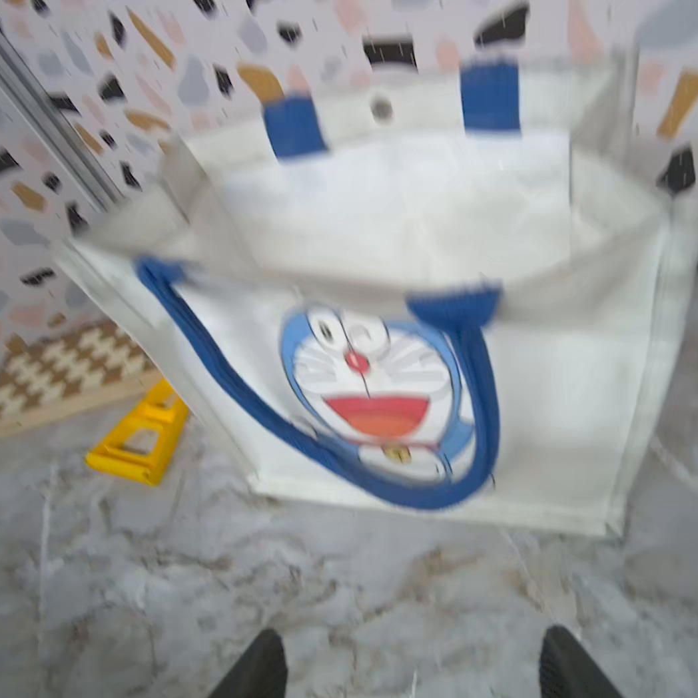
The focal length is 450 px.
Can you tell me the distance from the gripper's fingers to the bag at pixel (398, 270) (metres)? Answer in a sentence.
The distance separating the bag from the fingertips is 0.319 meters.
